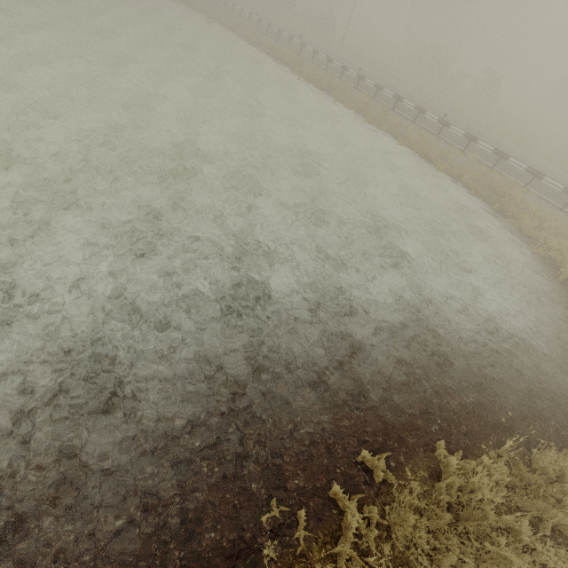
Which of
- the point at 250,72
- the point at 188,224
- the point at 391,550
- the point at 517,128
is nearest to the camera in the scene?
the point at 391,550

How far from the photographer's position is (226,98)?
50.4 feet

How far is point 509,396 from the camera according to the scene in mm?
6172

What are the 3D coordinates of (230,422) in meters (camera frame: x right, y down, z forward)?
(-0.86, 2.20, 4.52)

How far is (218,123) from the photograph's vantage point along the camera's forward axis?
12.9 meters

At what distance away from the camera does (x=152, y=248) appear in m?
6.78

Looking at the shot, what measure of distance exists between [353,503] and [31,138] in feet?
41.5

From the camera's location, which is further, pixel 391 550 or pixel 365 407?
pixel 365 407

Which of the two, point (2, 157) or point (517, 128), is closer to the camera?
point (2, 157)

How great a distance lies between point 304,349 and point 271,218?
14.9ft

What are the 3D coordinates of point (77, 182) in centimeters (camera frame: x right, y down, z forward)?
(-572, -281, 787)

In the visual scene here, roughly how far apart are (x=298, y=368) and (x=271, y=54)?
91.1 feet

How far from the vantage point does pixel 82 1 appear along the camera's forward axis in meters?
22.5

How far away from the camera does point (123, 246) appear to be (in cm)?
661

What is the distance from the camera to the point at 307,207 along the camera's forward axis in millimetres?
9734

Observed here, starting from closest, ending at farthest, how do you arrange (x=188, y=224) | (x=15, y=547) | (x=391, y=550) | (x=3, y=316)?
(x=15, y=547) → (x=391, y=550) → (x=3, y=316) → (x=188, y=224)

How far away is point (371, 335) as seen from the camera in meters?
6.44

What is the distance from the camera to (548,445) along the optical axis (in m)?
5.57
